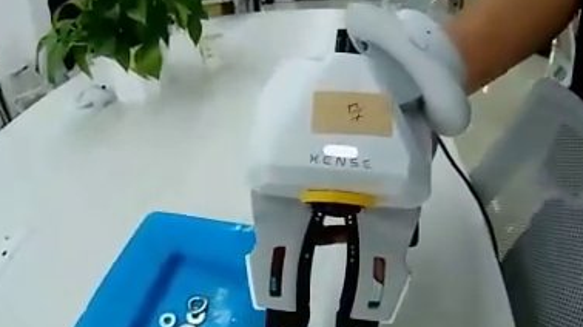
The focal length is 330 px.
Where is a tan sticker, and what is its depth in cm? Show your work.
Location: (343, 111)
Edge pixels: (314, 111), (391, 115)
Size in pixels = sqrt((391 - 314)**2 + (115 - 111)**2) = 77 px
Actual size ~ 2.5 cm
Depth = focal length * actual size / size in pixels = 330 * 2.5 / 77 = 10.7 cm
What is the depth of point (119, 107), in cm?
61.1
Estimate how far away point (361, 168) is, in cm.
9.8
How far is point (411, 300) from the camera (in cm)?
25.5
